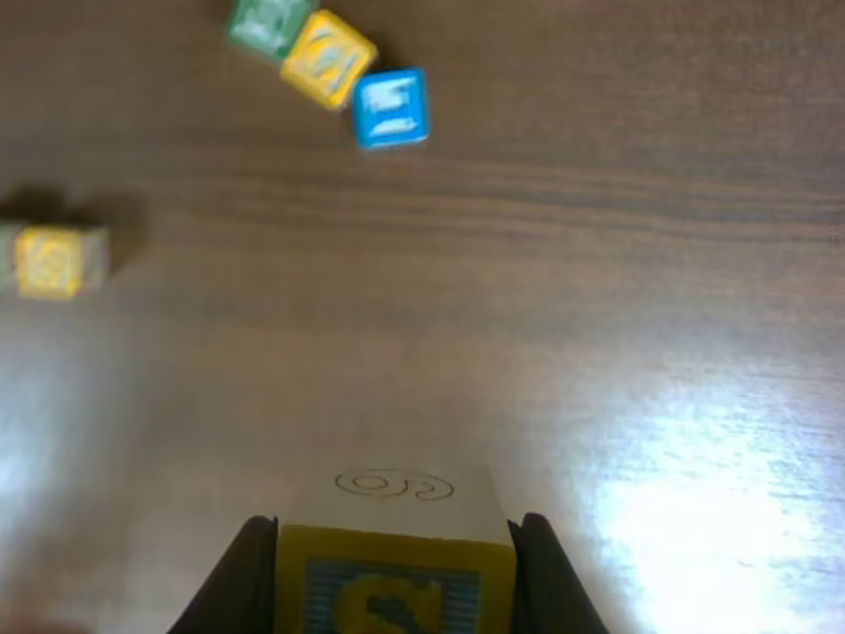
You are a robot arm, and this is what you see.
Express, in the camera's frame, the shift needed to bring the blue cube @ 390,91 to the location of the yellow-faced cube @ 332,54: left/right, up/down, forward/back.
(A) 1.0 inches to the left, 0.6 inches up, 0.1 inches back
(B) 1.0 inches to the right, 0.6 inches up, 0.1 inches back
(A) 1.0 inches to the left, 0.6 inches up, 0.1 inches back
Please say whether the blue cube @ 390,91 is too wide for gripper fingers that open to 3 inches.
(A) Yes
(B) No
(B) No
